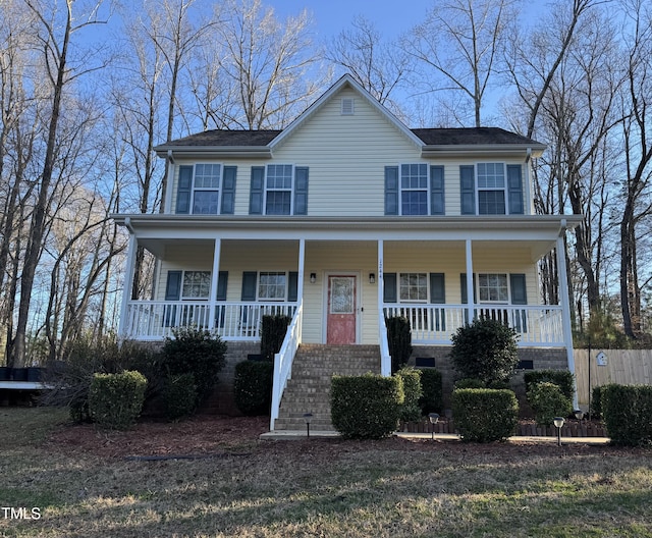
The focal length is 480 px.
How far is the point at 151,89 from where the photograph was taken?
22875mm

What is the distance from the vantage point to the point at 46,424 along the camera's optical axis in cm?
912

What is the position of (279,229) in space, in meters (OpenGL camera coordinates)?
(-1.18, 1.00, -12.17)

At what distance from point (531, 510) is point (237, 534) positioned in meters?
2.54

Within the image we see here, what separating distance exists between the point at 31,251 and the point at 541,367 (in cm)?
1727

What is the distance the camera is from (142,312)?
11.8m

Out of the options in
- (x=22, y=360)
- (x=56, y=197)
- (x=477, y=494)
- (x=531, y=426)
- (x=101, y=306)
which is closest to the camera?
(x=477, y=494)

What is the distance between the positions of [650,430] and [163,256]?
12.2 metres

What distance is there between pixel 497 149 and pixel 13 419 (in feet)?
44.9

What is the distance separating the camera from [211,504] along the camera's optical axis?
453cm

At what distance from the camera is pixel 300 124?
14531mm

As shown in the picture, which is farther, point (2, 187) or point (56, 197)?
point (56, 197)

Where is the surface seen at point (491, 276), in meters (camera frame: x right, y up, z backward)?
(4.70, -0.22, -13.56)

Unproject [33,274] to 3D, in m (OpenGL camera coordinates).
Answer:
(-10.31, -0.20, -16.81)

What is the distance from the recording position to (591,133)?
22.1 metres

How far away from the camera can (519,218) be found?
1138 cm

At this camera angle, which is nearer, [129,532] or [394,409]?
[129,532]

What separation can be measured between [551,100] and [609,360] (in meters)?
14.6

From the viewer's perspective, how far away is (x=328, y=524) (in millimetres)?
4000

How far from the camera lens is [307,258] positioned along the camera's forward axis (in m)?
13.9

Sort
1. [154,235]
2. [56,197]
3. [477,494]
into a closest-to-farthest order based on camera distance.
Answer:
[477,494] → [154,235] → [56,197]

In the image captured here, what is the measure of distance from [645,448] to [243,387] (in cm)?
691
